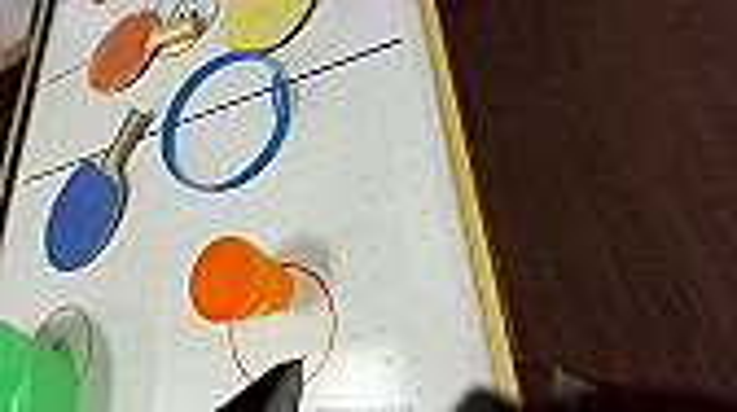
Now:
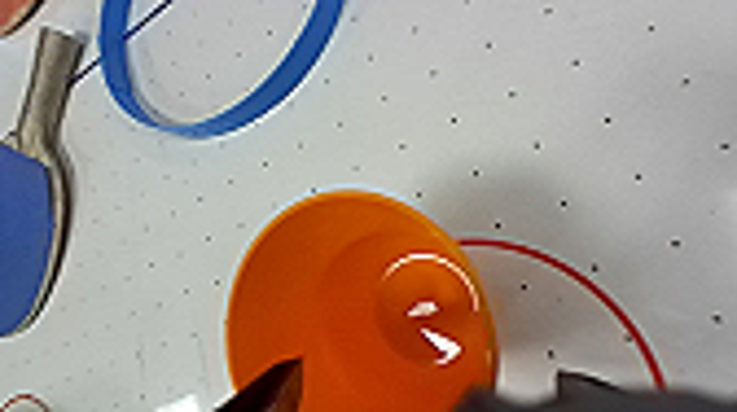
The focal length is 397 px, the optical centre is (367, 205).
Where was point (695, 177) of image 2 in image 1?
[363, 256]
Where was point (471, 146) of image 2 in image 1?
[304, 227]
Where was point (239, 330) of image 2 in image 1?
[193, 275]
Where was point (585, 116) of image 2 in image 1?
[341, 226]
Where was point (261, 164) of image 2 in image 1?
[225, 212]
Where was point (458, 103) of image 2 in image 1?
[305, 208]
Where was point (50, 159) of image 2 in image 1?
[119, 180]
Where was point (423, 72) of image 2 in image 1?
[297, 191]
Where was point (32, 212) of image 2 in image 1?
[102, 206]
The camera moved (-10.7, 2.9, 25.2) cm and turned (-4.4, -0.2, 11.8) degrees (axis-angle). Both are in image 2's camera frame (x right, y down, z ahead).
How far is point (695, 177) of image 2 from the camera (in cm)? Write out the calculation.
In image 1: (363, 256)
Lens distortion: small
With the camera's turn undone = (363, 256) rotated by (4.4, 0.2, -11.8) degrees = (372, 225)
Parallax in x = 372 - 695 = -323 px
Pixels from centre = 372 - 367 = 5 px
Depth = (focal length * move right - pixels from centre * move ahead) / parallax = (397 * (-10.7) - 5 * 25.2) / (-323) = (-4247.9 - 126) / (-323) = -4373.9 / (-323) = 13.5 cm
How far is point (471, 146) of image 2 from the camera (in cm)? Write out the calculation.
In image 1: (304, 227)
Lens distortion: small
With the camera's turn undone = (304, 227) rotated by (4.4, 0.2, -11.8) degrees = (308, 209)
Parallax in x = 308 - 471 = -163 px
Pixels from centre = 308 - 367 = -59 px
Depth = (focal length * move right - pixels from centre * move ahead) / parallax = (397 * (-10.7) - (-59) * 25.2) / (-163) = (-4247.9 - (-1486.8)) / (-163) = -2761.1 / (-163) = 16.9 cm
